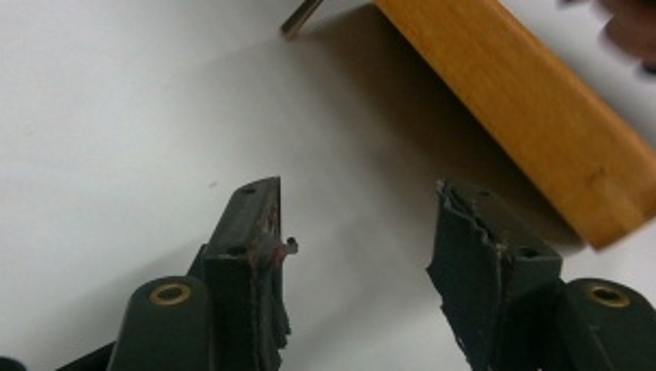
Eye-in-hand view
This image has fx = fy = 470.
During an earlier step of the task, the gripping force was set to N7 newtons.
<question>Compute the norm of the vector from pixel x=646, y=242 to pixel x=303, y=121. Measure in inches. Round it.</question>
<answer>7</answer>
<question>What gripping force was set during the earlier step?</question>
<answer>N7 newtons</answer>
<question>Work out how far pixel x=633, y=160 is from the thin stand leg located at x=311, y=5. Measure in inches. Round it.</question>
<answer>6</answer>
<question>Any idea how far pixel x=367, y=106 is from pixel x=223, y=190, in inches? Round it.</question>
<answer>3</answer>
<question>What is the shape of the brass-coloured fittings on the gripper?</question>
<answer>Round rings</answer>
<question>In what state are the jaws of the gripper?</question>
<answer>The jaws of the gripper are open.</answer>
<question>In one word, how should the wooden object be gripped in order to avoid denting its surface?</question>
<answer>Gently</answer>
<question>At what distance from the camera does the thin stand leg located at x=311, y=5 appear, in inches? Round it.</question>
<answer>9</answer>
